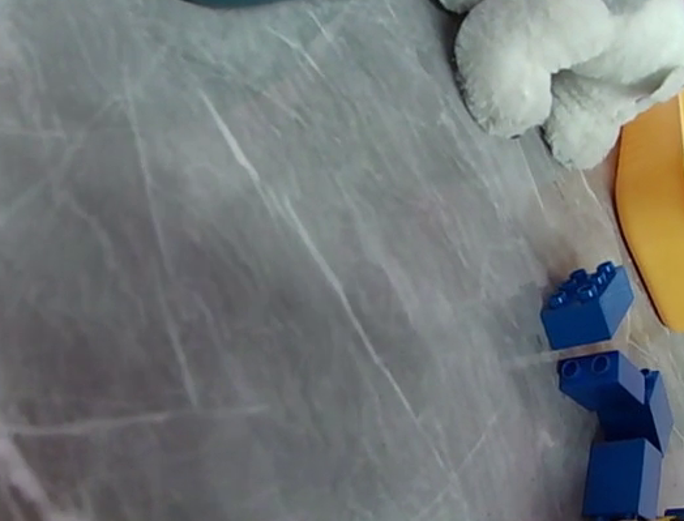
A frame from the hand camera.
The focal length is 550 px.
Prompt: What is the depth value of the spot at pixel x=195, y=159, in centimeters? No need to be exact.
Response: 14 centimeters

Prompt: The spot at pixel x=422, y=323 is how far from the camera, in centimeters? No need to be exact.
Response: 18 centimeters

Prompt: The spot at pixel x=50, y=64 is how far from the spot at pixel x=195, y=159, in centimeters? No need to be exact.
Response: 5 centimeters

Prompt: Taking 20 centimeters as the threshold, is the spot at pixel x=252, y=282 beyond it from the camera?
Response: No

